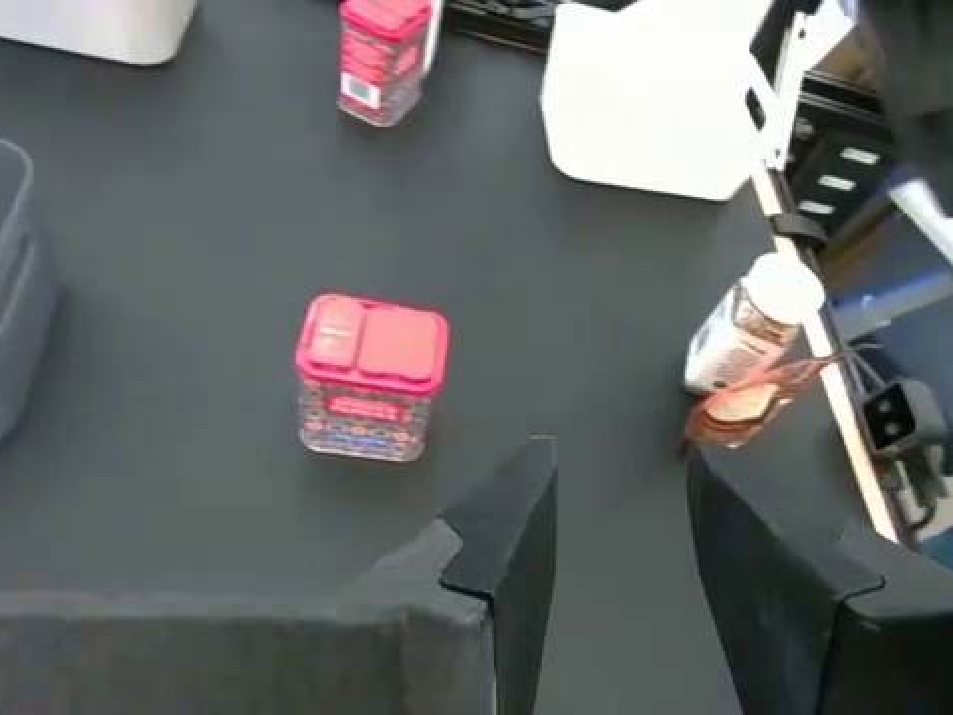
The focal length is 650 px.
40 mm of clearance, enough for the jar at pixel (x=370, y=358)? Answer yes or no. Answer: No.
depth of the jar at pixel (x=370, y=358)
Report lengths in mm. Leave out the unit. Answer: 300
